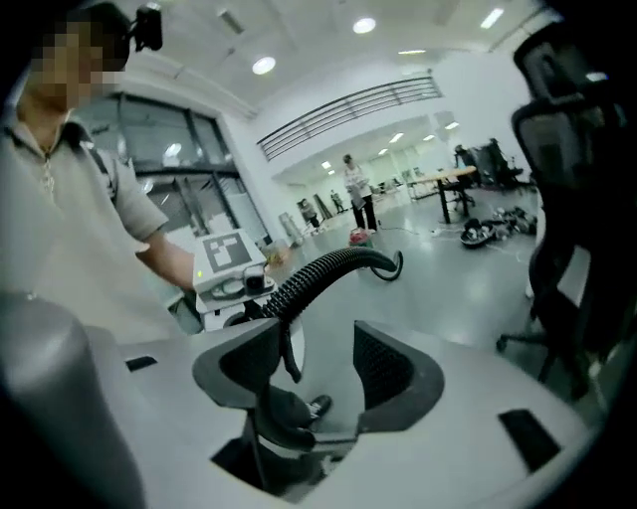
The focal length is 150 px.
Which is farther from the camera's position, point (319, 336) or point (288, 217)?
point (288, 217)

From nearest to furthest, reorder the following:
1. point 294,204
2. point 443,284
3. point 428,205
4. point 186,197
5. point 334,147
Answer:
point 443,284 → point 186,197 → point 428,205 → point 334,147 → point 294,204

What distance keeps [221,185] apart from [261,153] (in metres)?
2.342

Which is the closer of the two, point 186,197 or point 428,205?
point 186,197

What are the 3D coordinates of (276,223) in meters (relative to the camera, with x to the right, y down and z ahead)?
(-1.057, -0.721, 4.226)

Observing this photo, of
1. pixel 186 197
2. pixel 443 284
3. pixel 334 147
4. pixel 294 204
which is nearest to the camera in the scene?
pixel 443 284

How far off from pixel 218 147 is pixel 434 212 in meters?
5.642

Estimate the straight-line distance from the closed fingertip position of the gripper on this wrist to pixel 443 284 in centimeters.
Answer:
156.1

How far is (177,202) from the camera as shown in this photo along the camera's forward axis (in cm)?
194.0

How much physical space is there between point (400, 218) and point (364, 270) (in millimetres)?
2193

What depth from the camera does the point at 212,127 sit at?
123.81 inches

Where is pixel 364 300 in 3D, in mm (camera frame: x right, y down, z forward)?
(518, 527, 1415)

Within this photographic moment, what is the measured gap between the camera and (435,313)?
2.953 feet

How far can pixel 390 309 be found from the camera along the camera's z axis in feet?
3.808

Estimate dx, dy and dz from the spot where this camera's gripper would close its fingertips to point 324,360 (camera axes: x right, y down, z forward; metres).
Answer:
(0.096, 0.784, 0.860)

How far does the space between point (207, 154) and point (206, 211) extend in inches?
60.19

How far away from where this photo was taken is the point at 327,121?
3.839 meters

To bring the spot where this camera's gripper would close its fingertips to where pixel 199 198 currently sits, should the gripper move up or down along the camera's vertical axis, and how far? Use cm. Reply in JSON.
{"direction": "up", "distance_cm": 99.6}

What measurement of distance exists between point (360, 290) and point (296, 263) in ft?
6.358

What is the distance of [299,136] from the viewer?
13.586 ft

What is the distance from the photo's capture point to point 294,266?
3.156 metres

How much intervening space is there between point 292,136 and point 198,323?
17.854 feet

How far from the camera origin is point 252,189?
375.8cm

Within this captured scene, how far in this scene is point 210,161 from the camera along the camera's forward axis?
9.366 ft

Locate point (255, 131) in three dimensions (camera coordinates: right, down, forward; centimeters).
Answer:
(-203.4, -412.2, 434.0)

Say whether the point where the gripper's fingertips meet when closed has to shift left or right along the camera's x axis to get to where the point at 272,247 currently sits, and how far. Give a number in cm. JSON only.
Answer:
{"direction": "left", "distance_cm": 95.2}

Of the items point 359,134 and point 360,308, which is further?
point 359,134
